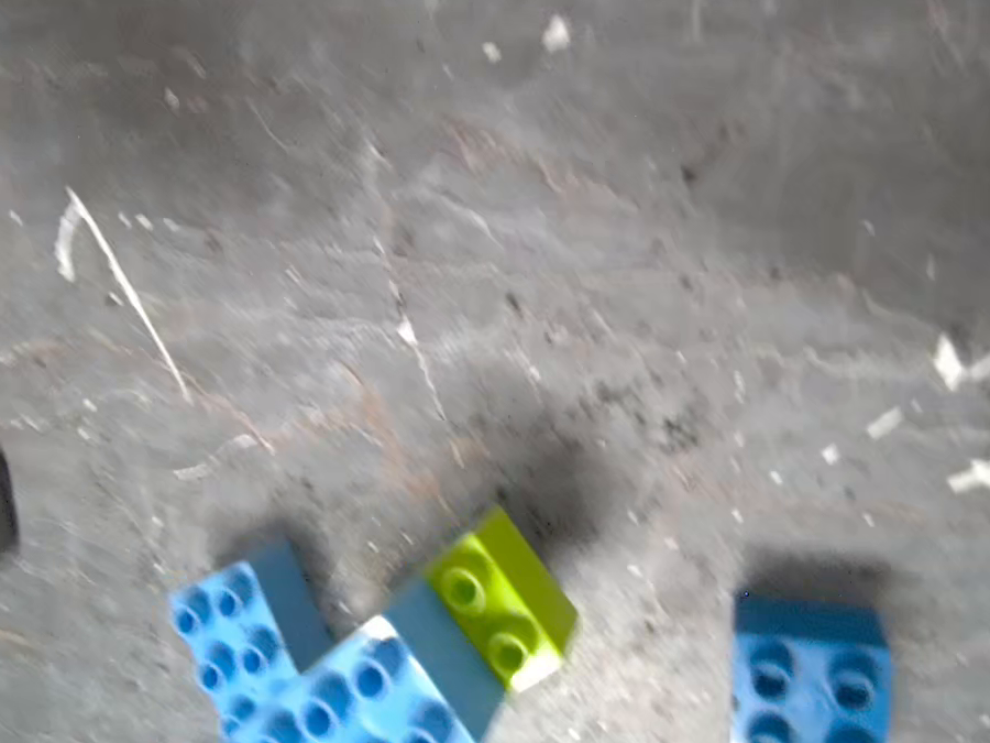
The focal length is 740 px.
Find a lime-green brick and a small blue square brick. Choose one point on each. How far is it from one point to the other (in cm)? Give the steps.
Lime-green brick: pixel (513, 612), depth ≈ 16.1 cm
Small blue square brick: pixel (249, 621), depth ≈ 20.7 cm
Gap across the image ≈ 7.5 cm
Depth gap = 20.7 - 16.1 = 4.6 cm
Straight-line distance = sqrt(gap across the image^2 + depth gap^2) = sqrt(7.5^2 + 4.6^2) = 8.8 cm
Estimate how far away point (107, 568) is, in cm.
24.6
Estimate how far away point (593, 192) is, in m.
0.178
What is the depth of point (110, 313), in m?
0.229
